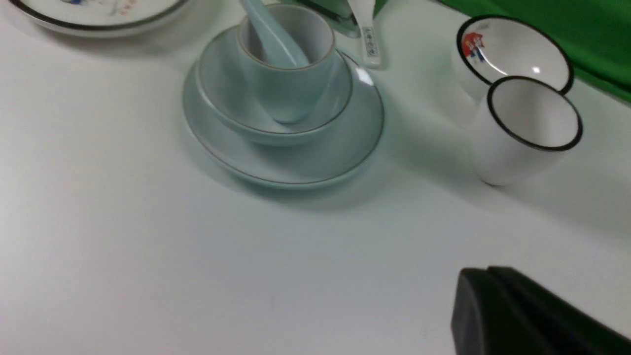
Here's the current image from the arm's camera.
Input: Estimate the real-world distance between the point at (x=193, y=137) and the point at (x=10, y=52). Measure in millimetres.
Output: Roughly 176 mm
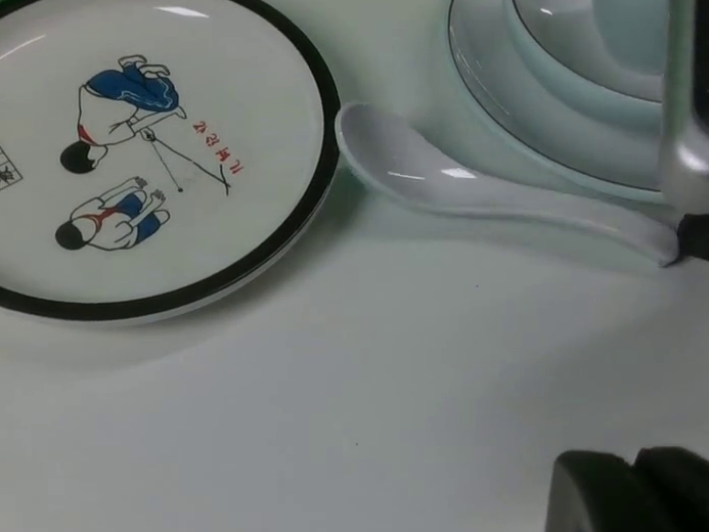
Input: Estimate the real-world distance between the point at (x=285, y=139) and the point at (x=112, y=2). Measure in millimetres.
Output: Roughly 106 mm
